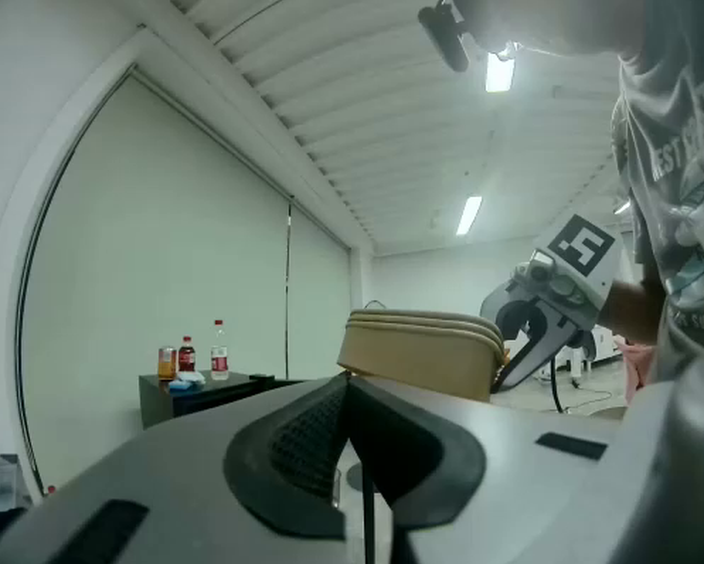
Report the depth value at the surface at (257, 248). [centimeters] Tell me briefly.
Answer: The surface at (257, 248) lies at roughly 162.4 cm from the camera.
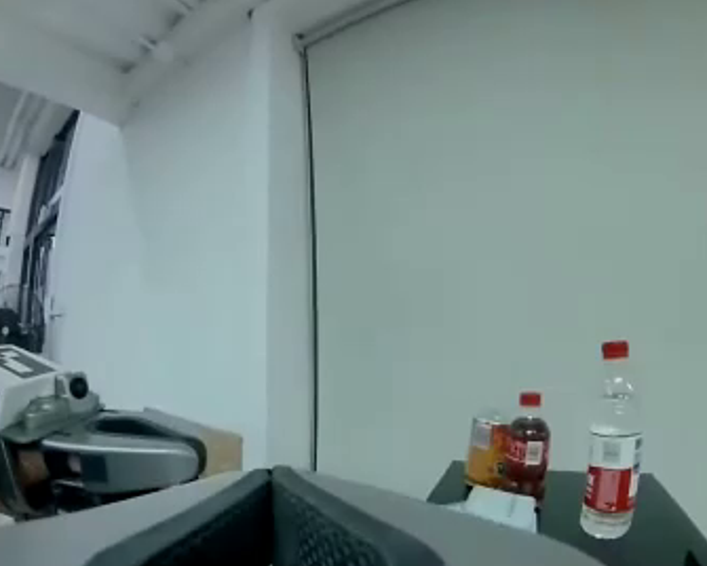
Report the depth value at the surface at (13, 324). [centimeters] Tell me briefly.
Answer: The surface at (13, 324) lies at roughly 175.7 cm from the camera.
